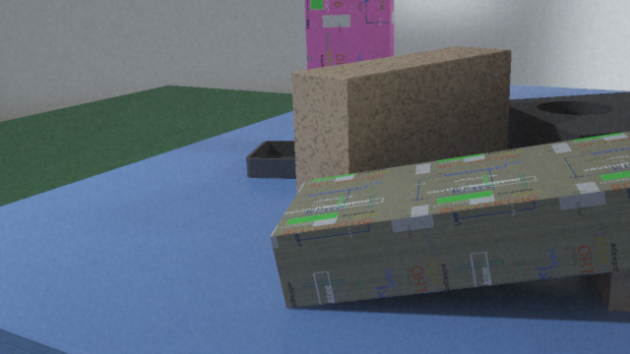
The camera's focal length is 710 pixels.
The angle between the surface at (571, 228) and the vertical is 0 degrees.
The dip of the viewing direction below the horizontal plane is 16 degrees.
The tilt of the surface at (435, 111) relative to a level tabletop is 90 degrees.
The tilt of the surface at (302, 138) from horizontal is 90 degrees.
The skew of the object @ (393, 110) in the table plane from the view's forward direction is 48 degrees.
